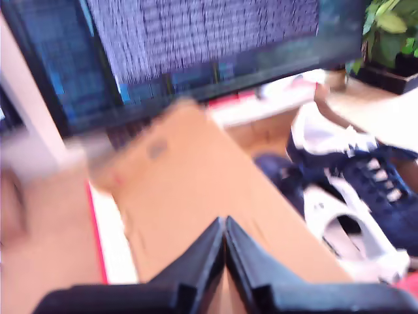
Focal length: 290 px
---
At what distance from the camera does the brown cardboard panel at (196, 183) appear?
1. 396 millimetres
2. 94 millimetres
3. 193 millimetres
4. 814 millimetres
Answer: 1.
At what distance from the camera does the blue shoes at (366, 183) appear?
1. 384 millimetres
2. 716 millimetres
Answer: 1.
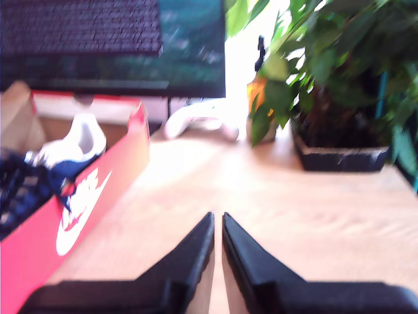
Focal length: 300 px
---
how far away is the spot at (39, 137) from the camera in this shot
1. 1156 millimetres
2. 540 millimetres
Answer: 2.
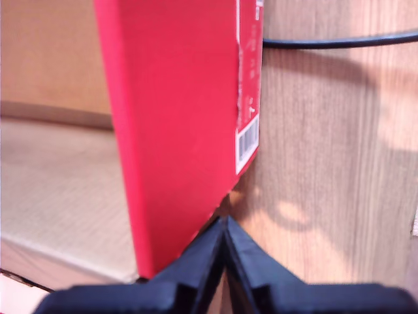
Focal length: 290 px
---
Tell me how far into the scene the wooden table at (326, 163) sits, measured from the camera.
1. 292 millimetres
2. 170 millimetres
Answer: 2.
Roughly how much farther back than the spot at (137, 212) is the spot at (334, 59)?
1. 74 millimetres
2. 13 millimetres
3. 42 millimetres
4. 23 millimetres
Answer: 1.
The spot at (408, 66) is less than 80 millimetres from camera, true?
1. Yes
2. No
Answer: 2.
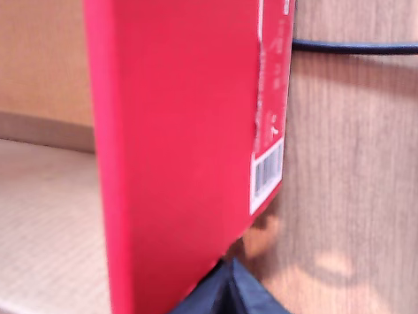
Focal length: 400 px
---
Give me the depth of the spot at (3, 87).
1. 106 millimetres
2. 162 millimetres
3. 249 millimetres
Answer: 3.
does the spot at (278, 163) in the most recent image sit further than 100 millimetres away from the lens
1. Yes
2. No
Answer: 1.
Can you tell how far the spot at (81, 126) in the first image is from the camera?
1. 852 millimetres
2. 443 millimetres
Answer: 2.
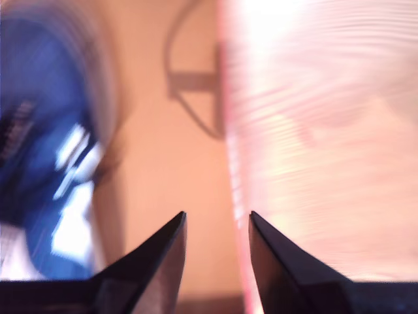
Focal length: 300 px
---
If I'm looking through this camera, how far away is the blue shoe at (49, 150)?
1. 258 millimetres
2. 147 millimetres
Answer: 1.
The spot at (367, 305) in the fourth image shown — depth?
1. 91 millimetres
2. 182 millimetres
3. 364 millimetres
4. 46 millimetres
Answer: 2.
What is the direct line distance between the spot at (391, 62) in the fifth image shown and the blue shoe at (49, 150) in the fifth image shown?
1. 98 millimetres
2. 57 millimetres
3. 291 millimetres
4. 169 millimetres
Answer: 3.
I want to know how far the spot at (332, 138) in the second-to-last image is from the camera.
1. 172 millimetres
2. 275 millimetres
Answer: 1.
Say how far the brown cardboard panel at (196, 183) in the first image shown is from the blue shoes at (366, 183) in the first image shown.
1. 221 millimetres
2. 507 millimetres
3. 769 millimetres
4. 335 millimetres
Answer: 1.
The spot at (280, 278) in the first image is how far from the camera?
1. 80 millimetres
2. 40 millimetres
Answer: 1.
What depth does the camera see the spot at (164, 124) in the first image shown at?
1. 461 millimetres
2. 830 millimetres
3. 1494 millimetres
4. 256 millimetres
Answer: 1.
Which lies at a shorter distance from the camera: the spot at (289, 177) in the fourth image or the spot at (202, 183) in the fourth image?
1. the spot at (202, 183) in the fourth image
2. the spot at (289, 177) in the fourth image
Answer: 1.
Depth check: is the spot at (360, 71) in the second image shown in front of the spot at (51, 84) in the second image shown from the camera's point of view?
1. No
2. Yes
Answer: 2.
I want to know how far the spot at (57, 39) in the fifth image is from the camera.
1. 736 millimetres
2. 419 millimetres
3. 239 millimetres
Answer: 3.
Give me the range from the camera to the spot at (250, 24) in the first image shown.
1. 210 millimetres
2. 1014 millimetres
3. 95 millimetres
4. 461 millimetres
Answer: 4.
